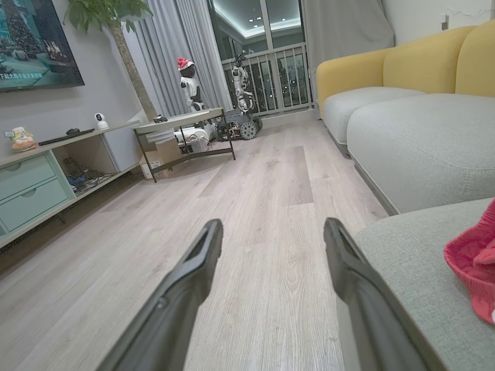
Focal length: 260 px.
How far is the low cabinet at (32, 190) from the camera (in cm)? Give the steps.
True span ≈ 38.3 cm
Edge pixels: (11, 156), (49, 217)
Apparent span = √((49 - 11)² + (217 - 156)²) = 72 px
Distance from the camera = focal length × true span / apparent span = 260 × 38.3 / 72 = 138.3 cm
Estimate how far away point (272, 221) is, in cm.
117.1
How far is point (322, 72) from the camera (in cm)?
273.6
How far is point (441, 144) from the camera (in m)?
0.662
